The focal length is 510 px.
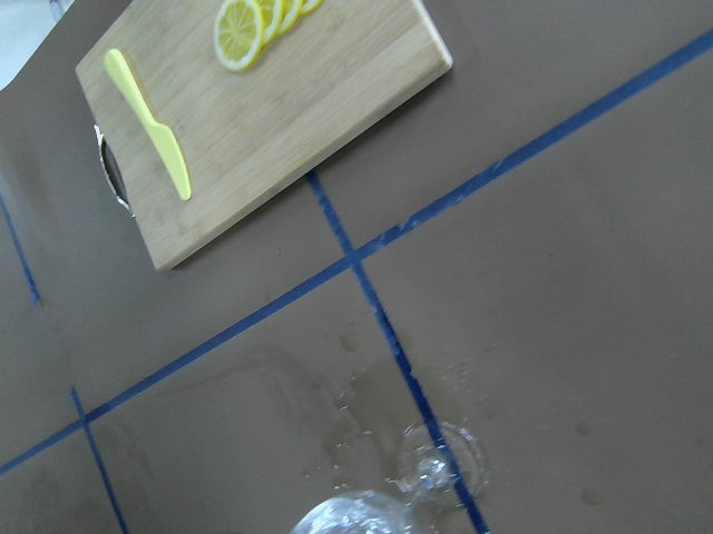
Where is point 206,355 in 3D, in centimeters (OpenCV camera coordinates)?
(-14.7, 8.8, 50.2)

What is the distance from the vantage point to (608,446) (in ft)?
1.13

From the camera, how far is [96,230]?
22.13 inches

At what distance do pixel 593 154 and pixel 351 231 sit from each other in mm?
186

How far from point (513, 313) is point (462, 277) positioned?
0.04 metres

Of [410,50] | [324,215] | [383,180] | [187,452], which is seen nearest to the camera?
[410,50]

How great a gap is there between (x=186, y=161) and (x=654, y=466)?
1.442 ft

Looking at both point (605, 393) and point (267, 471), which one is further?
point (267, 471)

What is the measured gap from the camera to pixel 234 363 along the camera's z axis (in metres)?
0.49

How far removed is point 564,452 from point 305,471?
0.724 ft

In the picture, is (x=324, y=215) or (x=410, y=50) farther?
(x=324, y=215)

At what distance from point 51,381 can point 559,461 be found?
0.57m

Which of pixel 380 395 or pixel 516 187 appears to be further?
pixel 380 395

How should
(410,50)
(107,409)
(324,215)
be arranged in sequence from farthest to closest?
(107,409) → (324,215) → (410,50)

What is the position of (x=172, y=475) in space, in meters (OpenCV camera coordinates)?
(-0.193, 0.219, 0.534)

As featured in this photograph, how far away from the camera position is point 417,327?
401mm

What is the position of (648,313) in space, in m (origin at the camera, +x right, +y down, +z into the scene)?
(0.186, 0.031, 0.329)

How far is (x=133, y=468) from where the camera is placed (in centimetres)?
56.0

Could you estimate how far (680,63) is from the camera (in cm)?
31.3

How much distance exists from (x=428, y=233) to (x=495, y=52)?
5.32 inches

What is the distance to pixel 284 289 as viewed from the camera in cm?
45.5

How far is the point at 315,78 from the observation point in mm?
408

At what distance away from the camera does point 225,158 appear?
45.4 centimetres
